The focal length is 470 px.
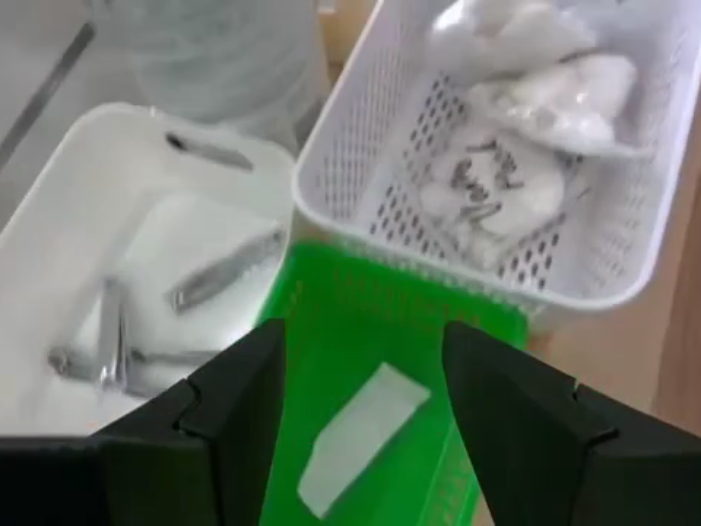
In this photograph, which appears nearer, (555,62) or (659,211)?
(659,211)

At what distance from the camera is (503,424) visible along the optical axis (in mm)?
80

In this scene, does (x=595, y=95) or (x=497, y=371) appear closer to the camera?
(x=497, y=371)

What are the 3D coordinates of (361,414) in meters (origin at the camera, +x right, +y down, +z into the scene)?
(0.005, 0.081, 0.252)

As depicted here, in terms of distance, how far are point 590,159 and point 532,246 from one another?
2.57 inches

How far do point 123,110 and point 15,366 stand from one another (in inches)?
6.22

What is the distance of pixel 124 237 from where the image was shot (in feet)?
1.00

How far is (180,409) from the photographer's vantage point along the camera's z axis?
0.209ft

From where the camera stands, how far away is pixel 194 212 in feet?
1.02

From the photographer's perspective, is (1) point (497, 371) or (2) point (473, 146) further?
(2) point (473, 146)

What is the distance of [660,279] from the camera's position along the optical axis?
26.2 cm

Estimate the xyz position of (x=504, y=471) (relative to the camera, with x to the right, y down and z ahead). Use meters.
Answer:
(0.026, 0.035, 0.080)

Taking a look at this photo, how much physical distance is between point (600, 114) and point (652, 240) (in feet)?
0.30

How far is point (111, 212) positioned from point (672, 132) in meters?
0.30

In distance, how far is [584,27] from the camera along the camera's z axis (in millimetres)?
245

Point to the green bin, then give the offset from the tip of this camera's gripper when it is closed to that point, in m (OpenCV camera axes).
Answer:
(355, 316), offset (-0.001, 0.011, 0.162)

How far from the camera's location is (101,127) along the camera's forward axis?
0.26 m

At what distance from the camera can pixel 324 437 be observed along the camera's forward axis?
250 mm
